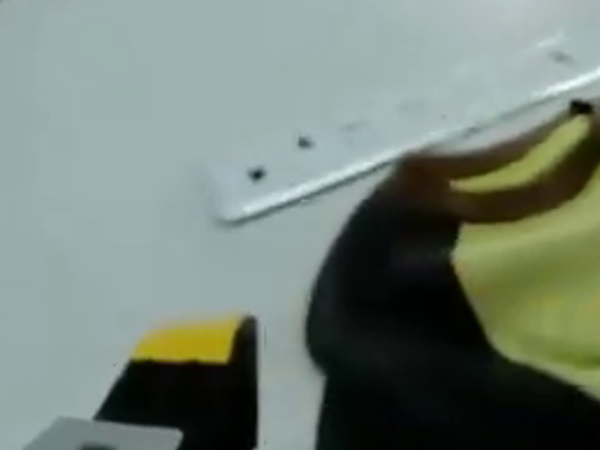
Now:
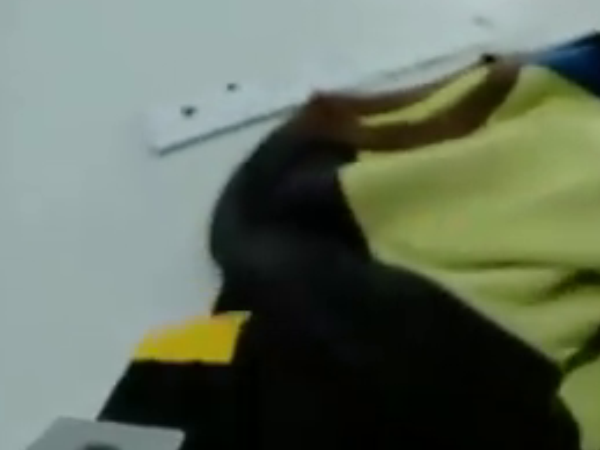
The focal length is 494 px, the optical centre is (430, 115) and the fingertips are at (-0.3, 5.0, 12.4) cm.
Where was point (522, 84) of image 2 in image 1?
out of view
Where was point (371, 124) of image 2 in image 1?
[469, 189]
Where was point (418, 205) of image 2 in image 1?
[538, 288]
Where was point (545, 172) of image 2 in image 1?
out of view
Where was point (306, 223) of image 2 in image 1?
[409, 313]
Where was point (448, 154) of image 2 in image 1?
[563, 226]
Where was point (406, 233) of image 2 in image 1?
[530, 322]
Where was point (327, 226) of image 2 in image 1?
[433, 314]
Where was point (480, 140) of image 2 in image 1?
[590, 205]
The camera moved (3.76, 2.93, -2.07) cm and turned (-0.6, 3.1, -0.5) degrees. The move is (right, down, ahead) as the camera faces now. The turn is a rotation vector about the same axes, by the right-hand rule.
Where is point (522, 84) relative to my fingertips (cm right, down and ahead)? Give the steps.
Match in image 1: out of view, so can't triangulate
Estimated depth ≈ 28.7 cm
Right of the camera = (x − centre x) × depth / focal length = (522 − 430) × 28.7 / 494 = 5.3 cm
Down from the camera = (y − centre y) × depth / focal length = (84 − 115) × 28.7 / 494 = -1.8 cm
Offset = (right, down, depth) − fingertips = (5.3, -1.8, 28.7) − (-0.3, 5.0, 12.4) = (5.6, -6.8, 16.3) cm
Would the fingertips close on that exact spot? no
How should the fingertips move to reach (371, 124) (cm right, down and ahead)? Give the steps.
Match in image 1: (469, 189)
Lens distortion: small
Corrected for the turn = (469, 189) rotated by (0.6, -3.1, 0.5) degrees = (442, 184)
Shift in x = 442 − 371 = 71 px
Pixels from centre = 442 − 430 = 12 px
Depth = (focal length × move right − pixels from centre × move ahead) / shift = (494 × 3.76 − 12 × (-2.07)) / 71 = (1857.44 − (-24.84)) / 71 = 1882.28 / 71 = 26.5 cm
Right of the camera = (x − centre x) × depth / focal length = (371 − 430) × 26.5 / 494 = -3.2 cm
Down from the camera = (y − centre y) × depth / focal length = (124 − 115) × 26.5 / 494 = 0.5 cm
Offset = (right, down, depth) − fingertips = (-3.2, 0.5, 26.5) − (-0.3, 5.0, 12.4) = (-2.9, -4.5, 14.1) cm
Would the fingertips close on that exact spot? no
